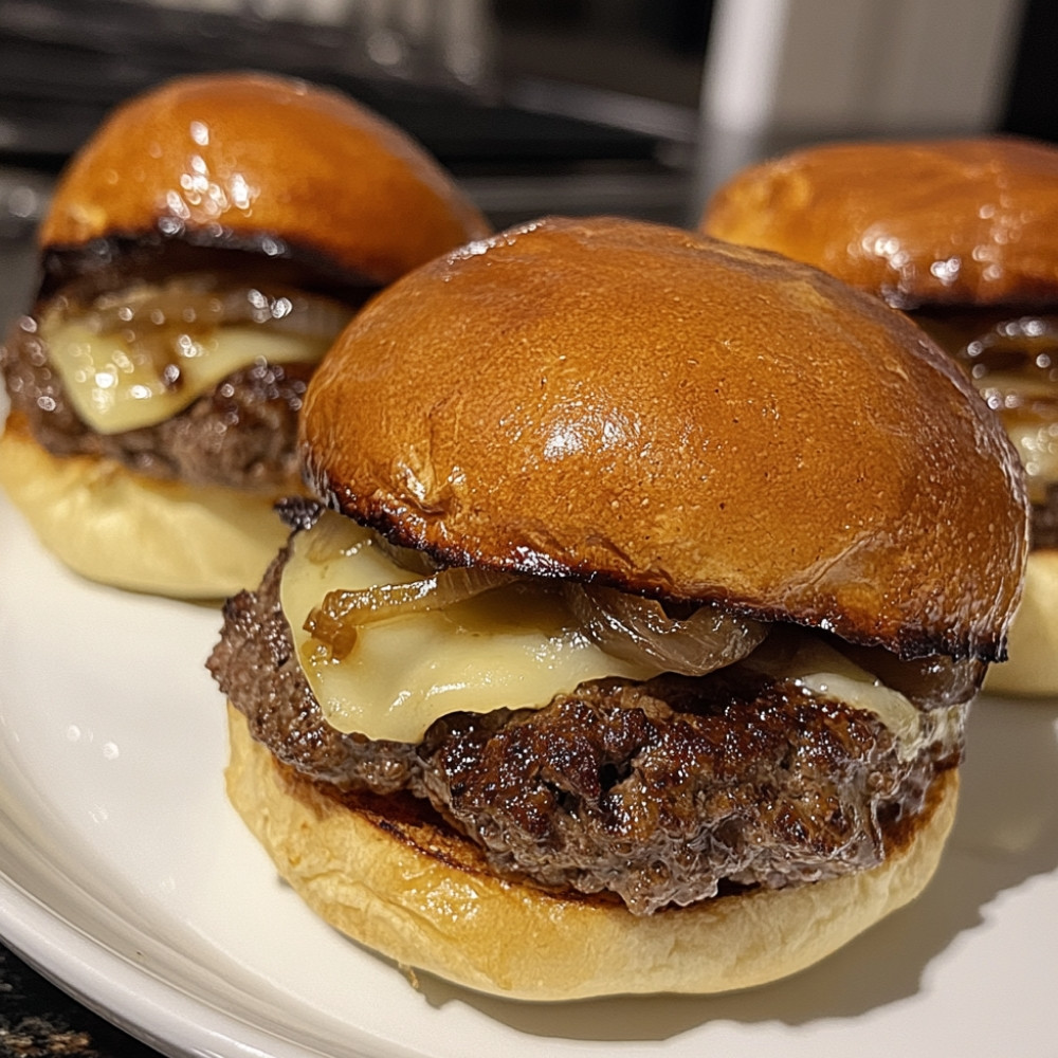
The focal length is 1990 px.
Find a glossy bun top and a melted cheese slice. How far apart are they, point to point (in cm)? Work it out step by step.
Glossy bun top: pixel (676, 435), depth: about 22.0 cm
Melted cheese slice: pixel (508, 650), depth: about 23.0 cm
Gap across the image: about 3.1 cm
Depth gap = 23.0 - 22.0 = 1.0 cm
Total distance = sqrt(gap across the image^2 + depth gap^2) = sqrt(3.1^2 + 1.0^2) = 3.3 cm
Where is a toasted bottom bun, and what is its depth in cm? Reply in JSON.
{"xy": [528, 924], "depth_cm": 22.9}
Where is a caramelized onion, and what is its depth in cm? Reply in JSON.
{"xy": [394, 603], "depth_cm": 23.4}
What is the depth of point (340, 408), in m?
0.240
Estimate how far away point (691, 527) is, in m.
0.218
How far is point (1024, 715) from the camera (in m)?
0.305
